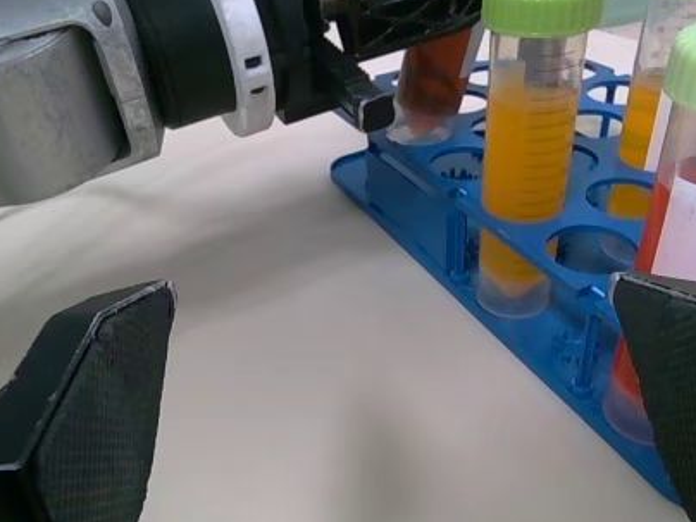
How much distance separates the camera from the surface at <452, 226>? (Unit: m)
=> 0.248 meters from the camera.
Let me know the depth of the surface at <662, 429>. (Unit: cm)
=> About 8.8 centimeters.
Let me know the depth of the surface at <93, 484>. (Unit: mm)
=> Roughly 70 millimeters.
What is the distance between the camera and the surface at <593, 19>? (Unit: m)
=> Approximately 0.189 meters.
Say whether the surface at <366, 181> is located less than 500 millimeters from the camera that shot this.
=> Yes
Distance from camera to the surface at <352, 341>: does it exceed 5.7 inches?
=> Yes
